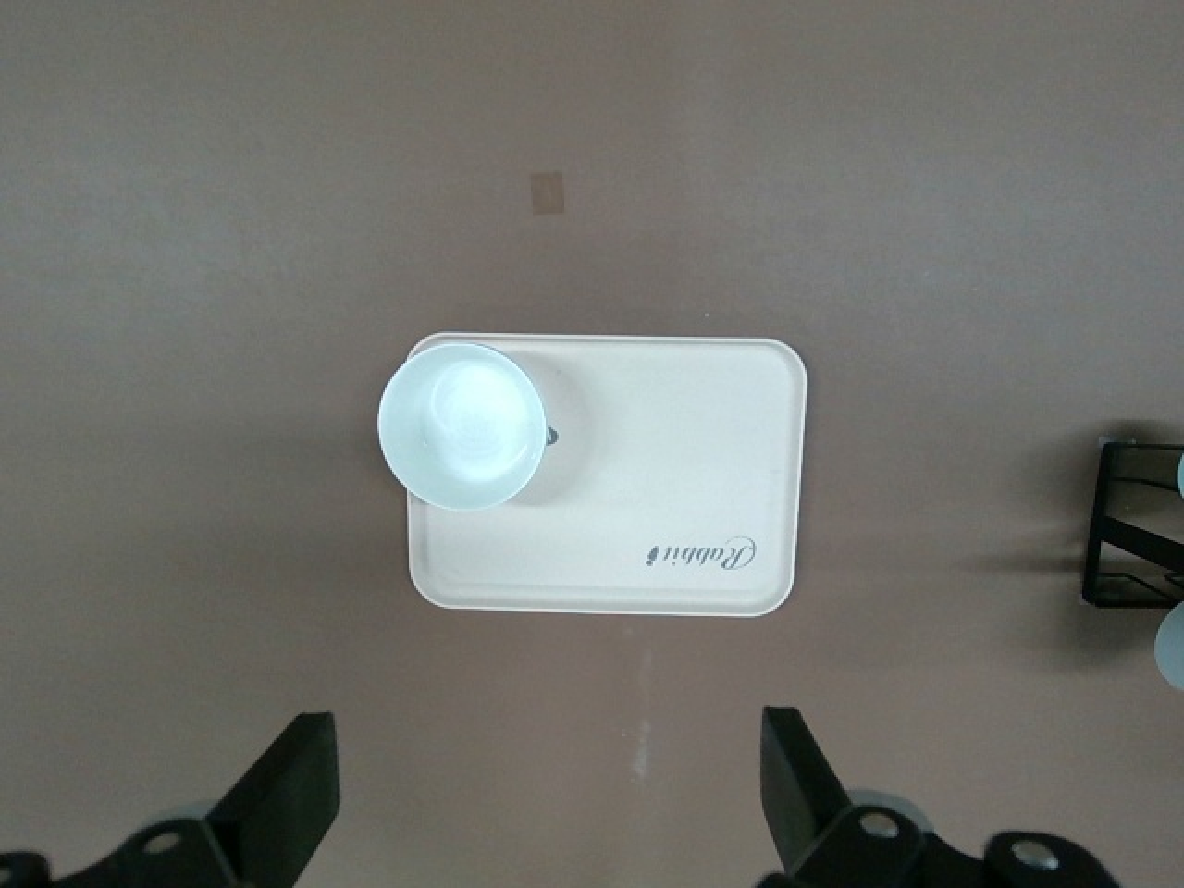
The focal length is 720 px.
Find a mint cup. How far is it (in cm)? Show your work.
Position in the image: (463, 417)
Edges: (401, 366), (523, 487)
Size in the image = sqrt((523 - 401)**2 + (487 - 366)**2) = 172 px
Physical size ~ 12.0 cm
Distance from the camera = focal length * physical size / size in the image = 720 * 12.0 / 172 = 50.2 cm
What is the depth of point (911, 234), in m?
0.528
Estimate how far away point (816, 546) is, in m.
0.573
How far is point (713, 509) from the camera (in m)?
0.568
